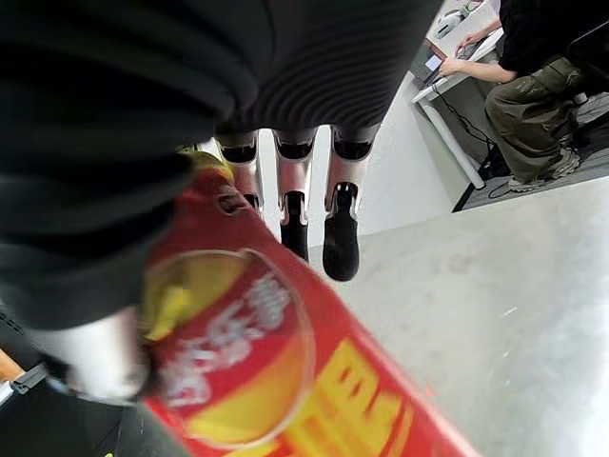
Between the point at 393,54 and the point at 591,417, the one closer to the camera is the point at 393,54.
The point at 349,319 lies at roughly 0.097 m from the camera.
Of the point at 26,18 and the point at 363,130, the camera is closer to the point at 26,18.
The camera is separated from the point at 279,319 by 0.092 m.
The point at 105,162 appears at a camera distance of 0.047 m.
